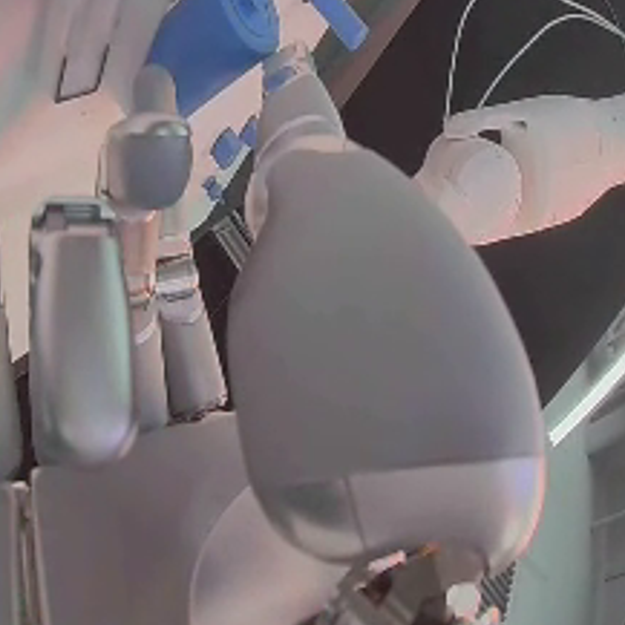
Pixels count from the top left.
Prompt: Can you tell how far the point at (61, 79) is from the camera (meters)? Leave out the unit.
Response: 0.097

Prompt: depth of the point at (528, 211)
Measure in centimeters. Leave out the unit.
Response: 36.9

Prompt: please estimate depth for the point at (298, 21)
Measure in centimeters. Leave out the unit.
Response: 23.3

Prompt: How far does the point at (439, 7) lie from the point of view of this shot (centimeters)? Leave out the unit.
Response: 59.1

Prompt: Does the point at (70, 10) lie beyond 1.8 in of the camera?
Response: yes

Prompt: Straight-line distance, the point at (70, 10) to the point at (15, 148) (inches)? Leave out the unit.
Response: 2.4

